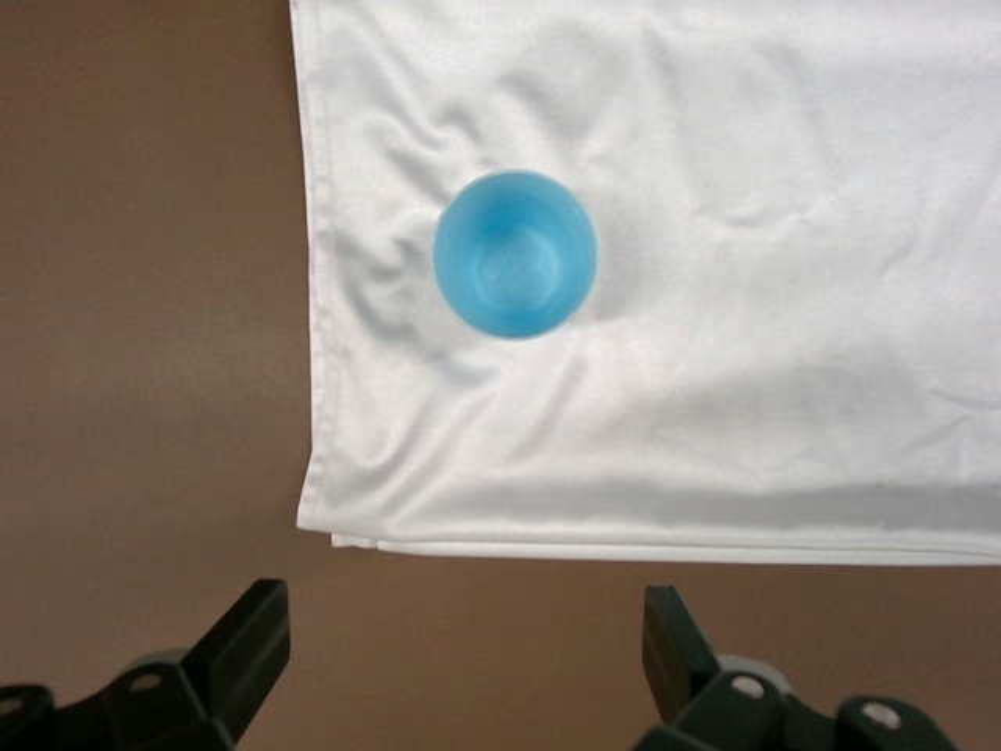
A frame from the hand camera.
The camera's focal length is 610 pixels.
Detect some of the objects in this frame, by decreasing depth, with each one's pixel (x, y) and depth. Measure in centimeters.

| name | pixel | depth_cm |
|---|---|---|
| white cloth | [785, 344] | 35.7 |
| blue plastic cup | [515, 252] | 35.4 |

